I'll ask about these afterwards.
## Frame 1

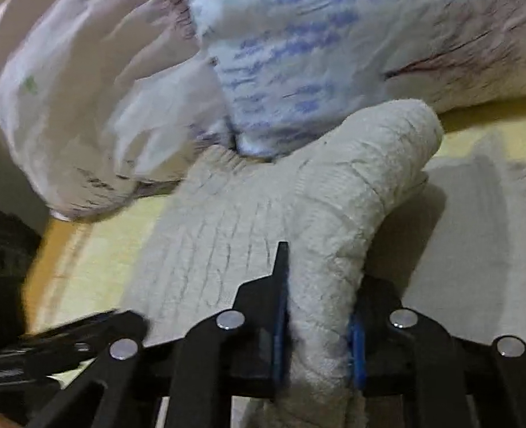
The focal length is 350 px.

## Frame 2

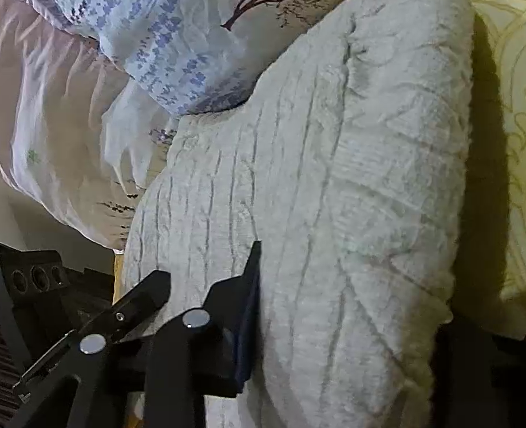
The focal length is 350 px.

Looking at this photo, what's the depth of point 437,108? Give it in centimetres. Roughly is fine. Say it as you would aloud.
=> eight centimetres
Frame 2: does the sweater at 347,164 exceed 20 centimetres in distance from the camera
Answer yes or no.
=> no
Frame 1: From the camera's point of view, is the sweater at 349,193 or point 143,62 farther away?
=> point 143,62
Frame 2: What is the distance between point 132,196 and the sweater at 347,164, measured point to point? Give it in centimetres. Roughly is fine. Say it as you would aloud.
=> forty-four centimetres
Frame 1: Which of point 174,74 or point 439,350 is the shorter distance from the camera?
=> point 439,350
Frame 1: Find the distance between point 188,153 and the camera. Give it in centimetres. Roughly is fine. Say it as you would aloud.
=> thirty-four centimetres
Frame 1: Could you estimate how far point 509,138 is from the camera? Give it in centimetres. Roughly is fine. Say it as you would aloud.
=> seventeen centimetres
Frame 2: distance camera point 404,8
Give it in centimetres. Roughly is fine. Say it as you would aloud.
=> ten centimetres
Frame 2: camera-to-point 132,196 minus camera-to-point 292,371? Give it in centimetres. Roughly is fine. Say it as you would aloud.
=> forty centimetres
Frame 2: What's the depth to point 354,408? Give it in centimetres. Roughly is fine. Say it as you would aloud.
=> seven centimetres
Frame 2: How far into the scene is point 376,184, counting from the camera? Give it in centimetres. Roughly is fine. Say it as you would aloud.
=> eight centimetres
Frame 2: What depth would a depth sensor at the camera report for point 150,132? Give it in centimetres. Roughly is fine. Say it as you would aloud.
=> thirty-seven centimetres
